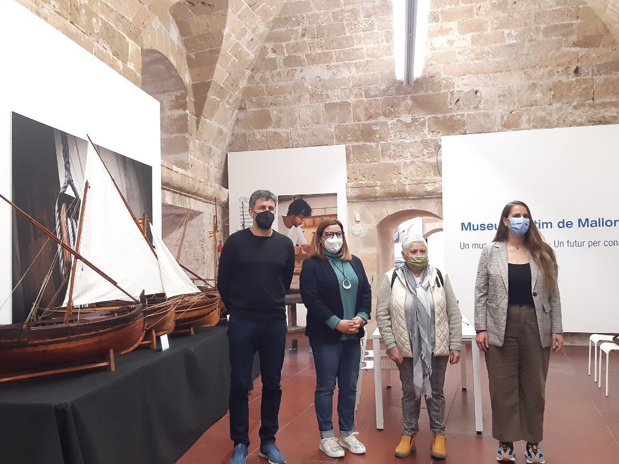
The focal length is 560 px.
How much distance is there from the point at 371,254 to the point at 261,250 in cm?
607

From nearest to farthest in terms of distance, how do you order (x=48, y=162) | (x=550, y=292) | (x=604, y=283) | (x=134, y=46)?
(x=550, y=292) → (x=48, y=162) → (x=134, y=46) → (x=604, y=283)

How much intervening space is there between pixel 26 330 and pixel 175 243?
606 centimetres

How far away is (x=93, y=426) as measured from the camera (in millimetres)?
2371

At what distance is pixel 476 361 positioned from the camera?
13.1 feet

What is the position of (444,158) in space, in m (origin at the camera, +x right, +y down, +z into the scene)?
(2.07, -1.13, 8.72)

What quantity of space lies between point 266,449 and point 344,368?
695mm

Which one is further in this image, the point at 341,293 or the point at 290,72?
the point at 290,72

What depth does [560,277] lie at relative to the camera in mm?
8265

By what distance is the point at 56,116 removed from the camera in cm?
420

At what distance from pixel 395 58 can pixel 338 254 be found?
5518 mm

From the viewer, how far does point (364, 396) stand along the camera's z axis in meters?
5.13

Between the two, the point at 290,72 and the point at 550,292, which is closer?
the point at 550,292

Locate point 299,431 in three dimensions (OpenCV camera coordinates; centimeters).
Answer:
(-8, 146, 403)

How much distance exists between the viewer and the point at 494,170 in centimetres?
852

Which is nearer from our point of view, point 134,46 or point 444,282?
point 444,282

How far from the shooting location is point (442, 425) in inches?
140

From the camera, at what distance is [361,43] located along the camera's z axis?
906 cm

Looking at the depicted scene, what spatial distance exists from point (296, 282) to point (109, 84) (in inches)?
203

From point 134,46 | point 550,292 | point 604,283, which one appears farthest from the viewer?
point 604,283

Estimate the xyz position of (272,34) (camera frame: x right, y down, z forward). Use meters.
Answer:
(-0.61, -3.24, 9.24)

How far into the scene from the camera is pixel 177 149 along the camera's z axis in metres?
8.24

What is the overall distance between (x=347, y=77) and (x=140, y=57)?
13.1 feet
